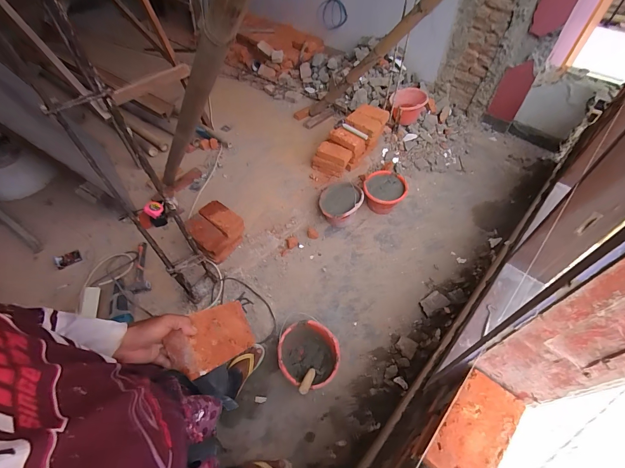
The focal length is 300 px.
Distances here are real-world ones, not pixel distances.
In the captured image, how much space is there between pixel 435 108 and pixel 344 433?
2274 millimetres

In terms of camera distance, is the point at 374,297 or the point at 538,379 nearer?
the point at 538,379

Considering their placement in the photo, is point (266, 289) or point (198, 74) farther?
point (266, 289)

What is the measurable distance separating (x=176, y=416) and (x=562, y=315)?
50.1cm

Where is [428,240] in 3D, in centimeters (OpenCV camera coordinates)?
(66.9, 3.9, 174.9)

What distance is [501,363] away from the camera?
0.536 metres

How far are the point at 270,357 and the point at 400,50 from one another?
2.055 m

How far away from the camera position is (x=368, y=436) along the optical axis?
1.145 metres

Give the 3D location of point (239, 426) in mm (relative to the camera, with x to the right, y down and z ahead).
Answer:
(-286, 755, 1191)

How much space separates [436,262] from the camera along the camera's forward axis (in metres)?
1.659

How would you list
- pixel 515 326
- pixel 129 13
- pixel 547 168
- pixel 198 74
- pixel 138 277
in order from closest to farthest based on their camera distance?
pixel 515 326, pixel 198 74, pixel 138 277, pixel 129 13, pixel 547 168

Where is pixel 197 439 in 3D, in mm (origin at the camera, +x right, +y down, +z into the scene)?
(-163, 290, 429)

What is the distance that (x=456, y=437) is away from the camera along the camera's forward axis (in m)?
0.524

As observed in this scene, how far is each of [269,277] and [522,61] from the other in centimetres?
211.2

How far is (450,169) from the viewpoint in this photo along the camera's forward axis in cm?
208.6

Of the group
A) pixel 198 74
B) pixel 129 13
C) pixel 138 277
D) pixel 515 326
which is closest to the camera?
pixel 515 326

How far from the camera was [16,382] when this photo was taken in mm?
194

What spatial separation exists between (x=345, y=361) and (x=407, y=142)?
5.138 feet

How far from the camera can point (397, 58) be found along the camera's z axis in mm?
2064

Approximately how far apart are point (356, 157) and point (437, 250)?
75.3cm

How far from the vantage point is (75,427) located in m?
0.213

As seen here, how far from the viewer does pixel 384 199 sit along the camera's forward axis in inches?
69.63

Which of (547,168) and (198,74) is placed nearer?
(198,74)
